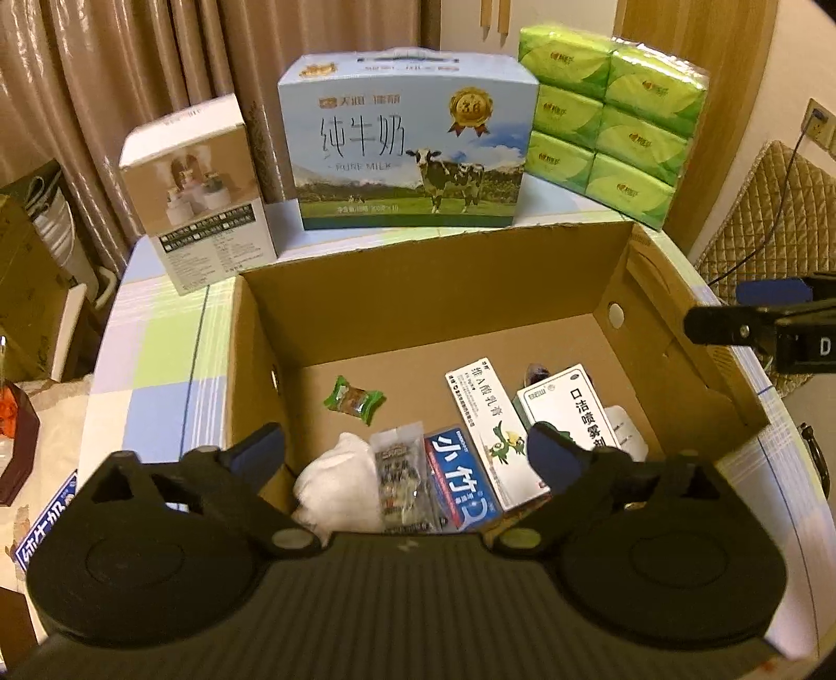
Q1. The blue box at [460, 482] width?
(A) 7.8 cm
(B) 12.1 cm
(C) 5.1 cm
(D) 3.3 cm
A1. (D) 3.3 cm

Q2. Tell me how far into the scene the blue box at [460, 482] sits, measured from the camera.
(A) 12.5 cm
(B) 26.8 cm
A2. (B) 26.8 cm

Q3. Estimate the distance that separates the mouth spray box at [570, 406] and the blue milk carton at [408, 142].
(A) 31.7 cm
(B) 20.5 cm
A3. (A) 31.7 cm

Q4. Can you tell how far the small white product box at [199, 194] is from the camera?
(A) 73.2 cm
(B) 34.1 cm
A4. (B) 34.1 cm

